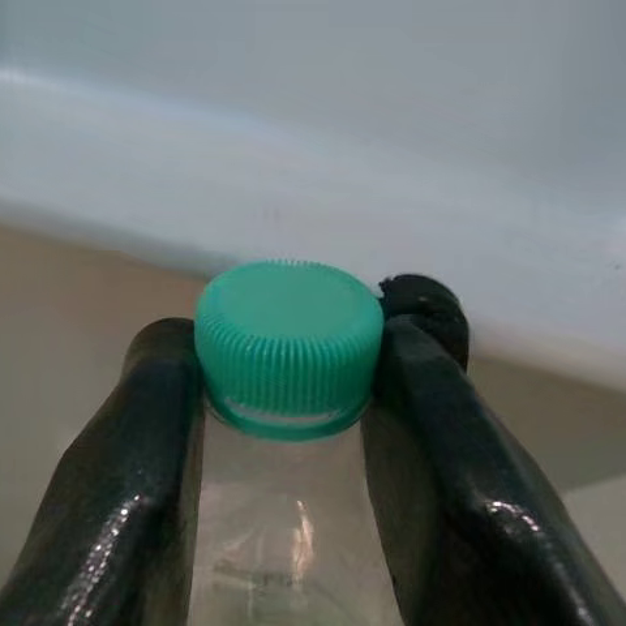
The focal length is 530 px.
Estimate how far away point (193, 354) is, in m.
0.082
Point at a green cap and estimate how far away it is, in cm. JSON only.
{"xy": [287, 329], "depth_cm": 7.7}
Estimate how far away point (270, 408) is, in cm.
7.8
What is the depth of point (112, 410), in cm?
6.7
